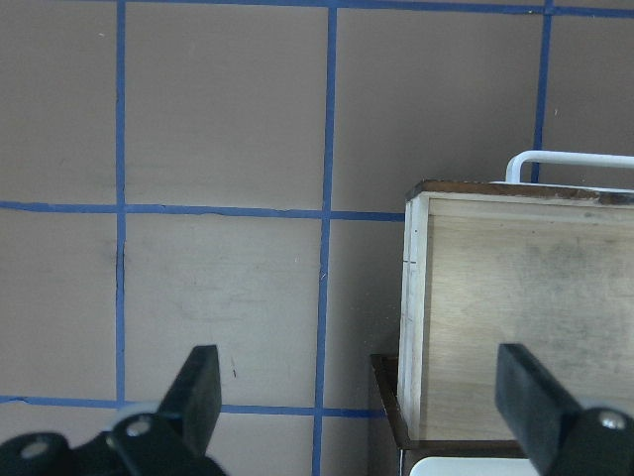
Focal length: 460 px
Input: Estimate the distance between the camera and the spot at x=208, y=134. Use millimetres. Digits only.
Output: 534
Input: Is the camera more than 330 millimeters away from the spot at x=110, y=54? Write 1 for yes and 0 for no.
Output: 1
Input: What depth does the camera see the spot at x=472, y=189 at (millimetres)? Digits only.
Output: 359
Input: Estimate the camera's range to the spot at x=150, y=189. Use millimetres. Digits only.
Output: 536
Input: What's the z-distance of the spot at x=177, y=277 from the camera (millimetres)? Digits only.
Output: 539
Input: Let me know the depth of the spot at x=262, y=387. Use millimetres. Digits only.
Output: 543
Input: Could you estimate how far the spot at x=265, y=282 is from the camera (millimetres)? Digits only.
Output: 539
